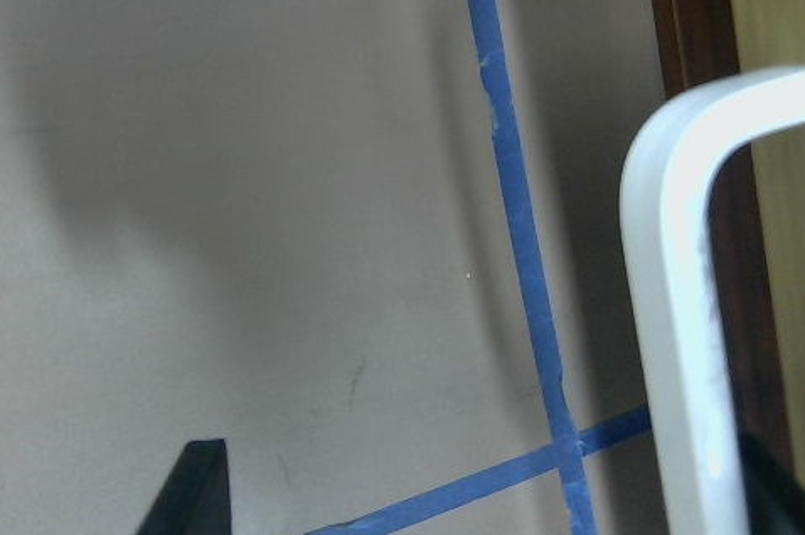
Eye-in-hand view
Would you need to slide right to line up with the pale metal handle located at 684,323?
[A] No
[B] Yes
Answer:
B
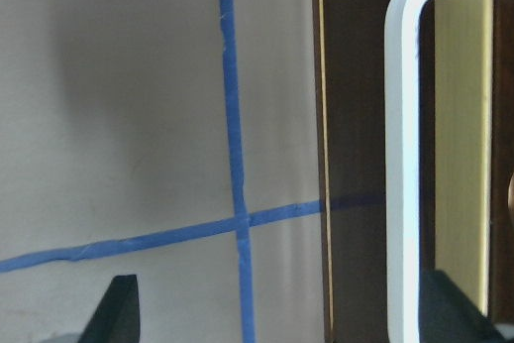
Would you need to slide right to line up with the pale bar handle located at 403,176?
[A] No
[B] Yes
Answer:
B
